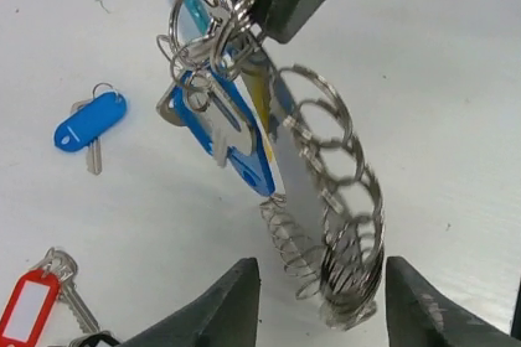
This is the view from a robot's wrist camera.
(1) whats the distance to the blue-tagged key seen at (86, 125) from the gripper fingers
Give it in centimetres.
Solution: Around 21.0 cm to the blue-tagged key seen at (86, 125).
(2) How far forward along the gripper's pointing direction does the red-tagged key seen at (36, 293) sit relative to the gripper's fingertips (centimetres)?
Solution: Roughly 4.6 cm ahead of the tips.
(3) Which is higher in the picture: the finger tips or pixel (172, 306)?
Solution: The finger tips are higher in the picture.
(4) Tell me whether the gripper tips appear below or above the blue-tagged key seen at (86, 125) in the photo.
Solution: In the photo, the gripper tips are below the blue-tagged key seen at (86, 125).
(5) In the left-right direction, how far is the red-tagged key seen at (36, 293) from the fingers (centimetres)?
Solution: I'd say 15.1 cm left.
